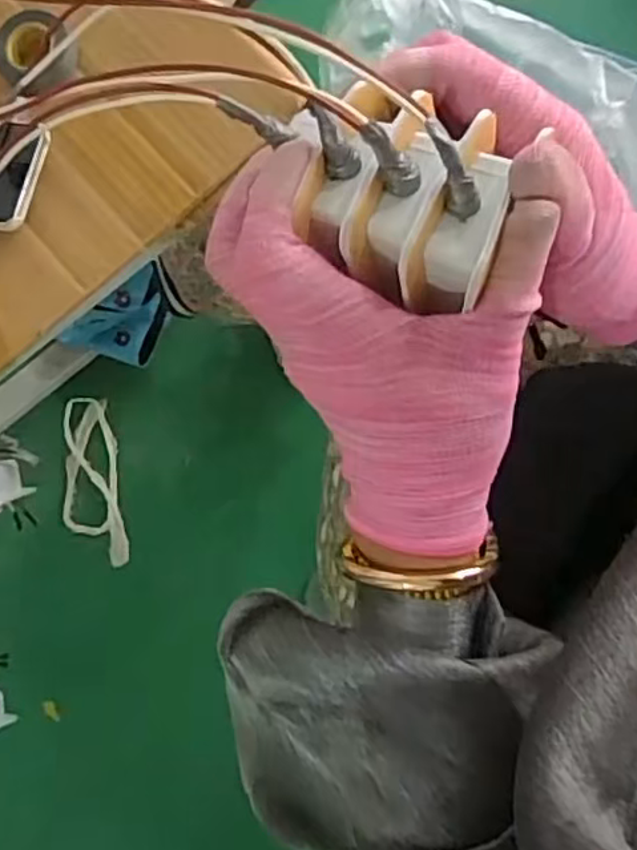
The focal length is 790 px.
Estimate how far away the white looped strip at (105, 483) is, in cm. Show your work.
Endpoints: (93, 398), (113, 568)
Real size ≈ 24.2 cm
Size in pixels = √((113 − 93)² + (568 − 398)²) = 171 px
Depth = focal length × real size ÷ size in pixels = 790 × 24.2 ÷ 171 = 111.8 cm
